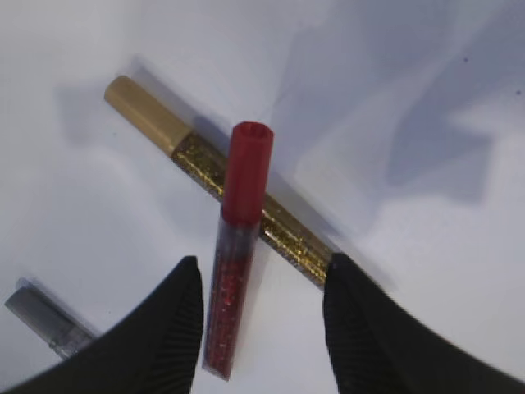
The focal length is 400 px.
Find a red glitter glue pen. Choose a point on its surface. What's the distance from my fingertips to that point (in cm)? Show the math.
Where the fingertips would meet: at (260, 265), depth ≈ 12.1 cm
Red glitter glue pen: at (235, 245), depth ≈ 14.1 cm
Forward = object depth - fingertip depth = 14.1 - 12.1 = 2.0 cm
Right of the fingertips ≈ -0.9 cm
Down from the fingertips ≈ -0.3 cm
Distance = √(forward² + right² + down²) = √(2.0² + (-0.9)² + (-0.3)²) = 2.2 cm
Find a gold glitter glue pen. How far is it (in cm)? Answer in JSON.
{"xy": [214, 167], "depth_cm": 14.5}
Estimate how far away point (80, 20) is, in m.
0.149
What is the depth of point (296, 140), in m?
0.145
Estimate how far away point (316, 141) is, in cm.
14.3
